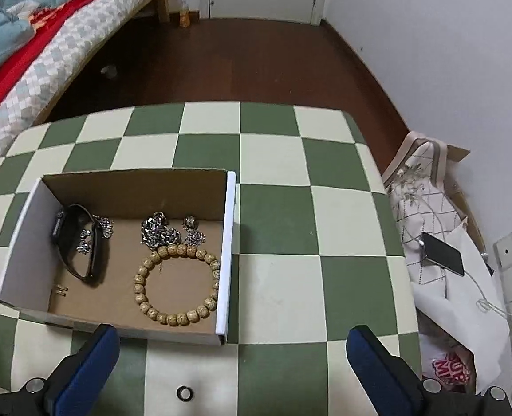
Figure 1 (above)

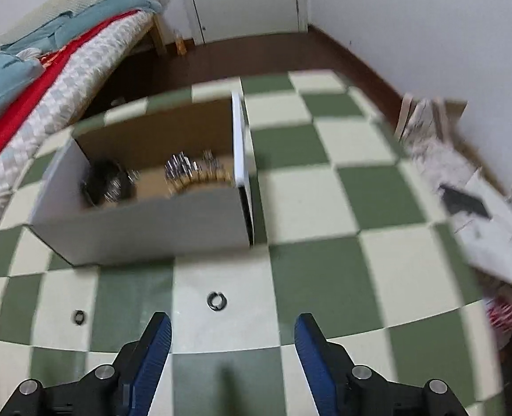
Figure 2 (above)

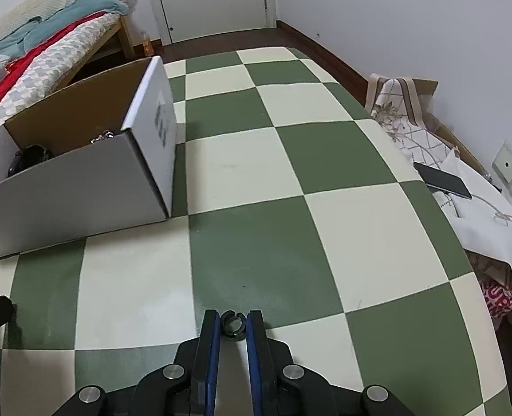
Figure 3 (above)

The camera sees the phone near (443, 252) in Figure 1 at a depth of 538 mm.
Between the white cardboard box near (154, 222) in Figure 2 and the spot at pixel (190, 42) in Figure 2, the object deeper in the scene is the spot at pixel (190, 42) in Figure 2.
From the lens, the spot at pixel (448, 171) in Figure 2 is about 582 mm away.
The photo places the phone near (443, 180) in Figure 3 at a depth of 505 mm.
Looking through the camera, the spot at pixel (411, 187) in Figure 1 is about 627 mm away.
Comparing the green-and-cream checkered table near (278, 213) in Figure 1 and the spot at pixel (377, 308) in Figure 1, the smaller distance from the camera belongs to the spot at pixel (377, 308) in Figure 1.
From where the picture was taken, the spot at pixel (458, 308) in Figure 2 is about 161 mm away.
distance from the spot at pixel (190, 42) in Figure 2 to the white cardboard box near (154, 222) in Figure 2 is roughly 2244 mm
